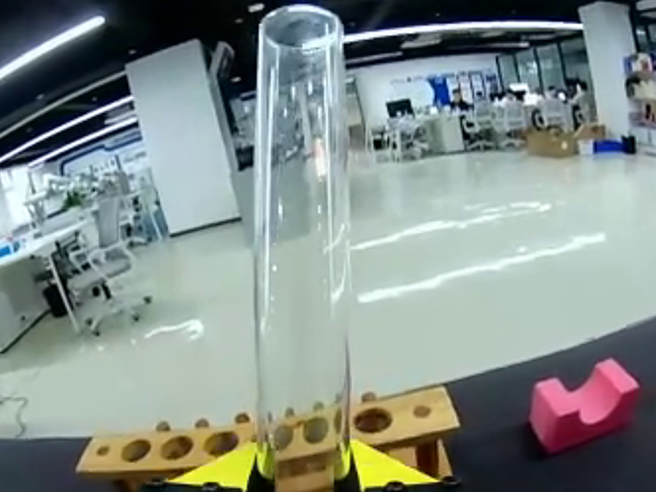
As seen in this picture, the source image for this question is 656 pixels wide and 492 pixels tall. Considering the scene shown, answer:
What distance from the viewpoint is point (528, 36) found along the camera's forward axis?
18.859ft

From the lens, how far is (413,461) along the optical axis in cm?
26.3

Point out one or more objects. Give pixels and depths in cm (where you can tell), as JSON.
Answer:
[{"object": "clear glass test tube", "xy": [299, 230]}, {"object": "wooden rack", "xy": [396, 419], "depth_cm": 21.2}, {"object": "pink block", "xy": [583, 404], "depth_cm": 25.5}]

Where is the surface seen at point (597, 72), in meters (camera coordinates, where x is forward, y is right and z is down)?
(4.963, 4.044, -2.755)

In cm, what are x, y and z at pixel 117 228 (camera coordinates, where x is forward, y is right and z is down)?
(300.0, -164.8, -17.4)

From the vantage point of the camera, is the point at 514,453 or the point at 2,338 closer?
the point at 514,453

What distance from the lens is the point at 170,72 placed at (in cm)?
448.0

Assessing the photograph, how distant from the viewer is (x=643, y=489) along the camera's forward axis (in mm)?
185

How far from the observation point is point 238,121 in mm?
5516

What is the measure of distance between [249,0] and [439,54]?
334.7 cm

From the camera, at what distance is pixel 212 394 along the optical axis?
1791mm

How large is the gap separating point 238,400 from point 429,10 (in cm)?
570.0

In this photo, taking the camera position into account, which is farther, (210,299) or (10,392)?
(210,299)

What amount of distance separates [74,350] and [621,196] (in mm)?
4973

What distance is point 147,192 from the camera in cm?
514.9

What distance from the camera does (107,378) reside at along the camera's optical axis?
2.070 metres

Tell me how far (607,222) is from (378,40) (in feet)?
14.099

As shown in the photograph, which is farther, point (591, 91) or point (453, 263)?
point (591, 91)
